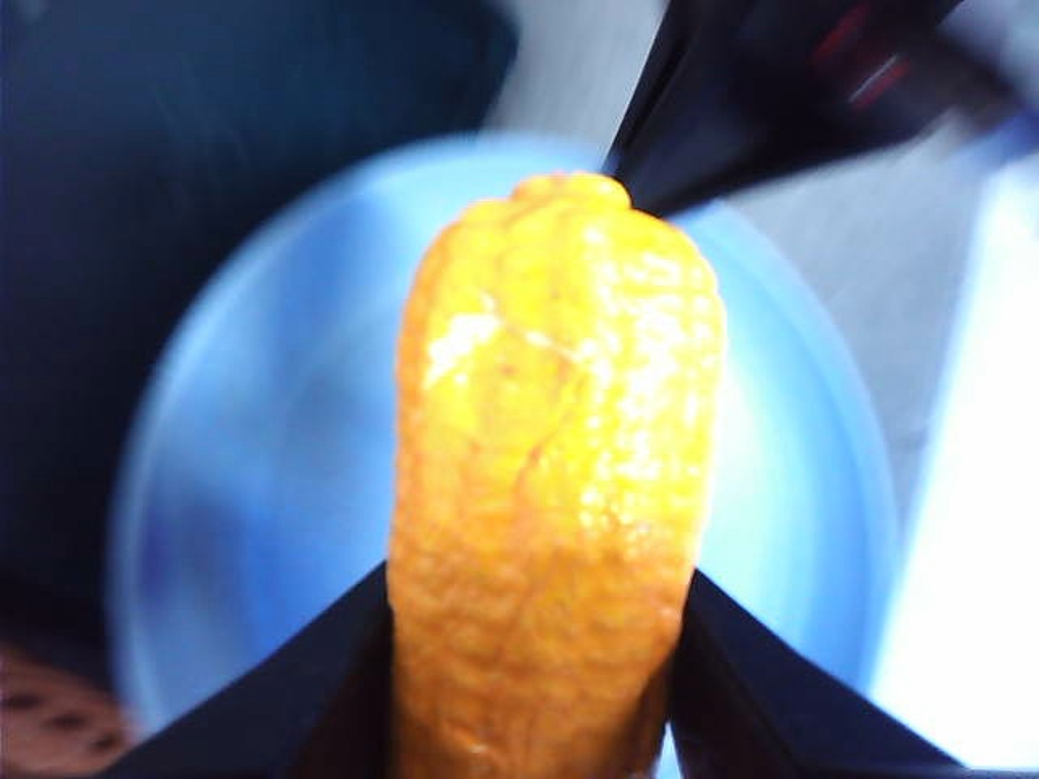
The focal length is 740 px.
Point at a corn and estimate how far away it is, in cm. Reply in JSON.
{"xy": [552, 486], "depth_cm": 8.1}
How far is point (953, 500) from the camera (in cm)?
32.4
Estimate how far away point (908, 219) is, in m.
0.352
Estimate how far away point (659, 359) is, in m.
0.086
